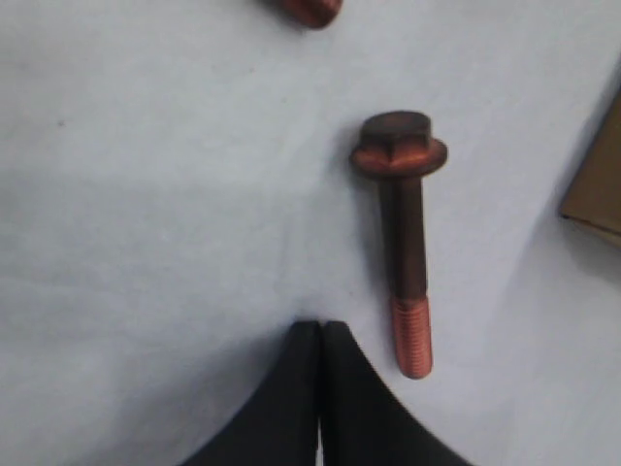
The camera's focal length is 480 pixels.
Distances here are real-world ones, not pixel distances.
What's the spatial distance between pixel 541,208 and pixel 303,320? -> roughly 7.4 cm
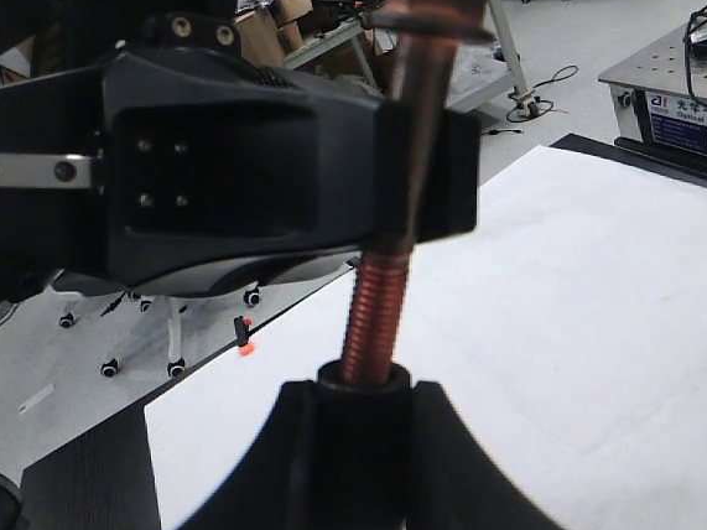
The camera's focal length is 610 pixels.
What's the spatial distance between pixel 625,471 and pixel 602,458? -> roughly 1.8 cm
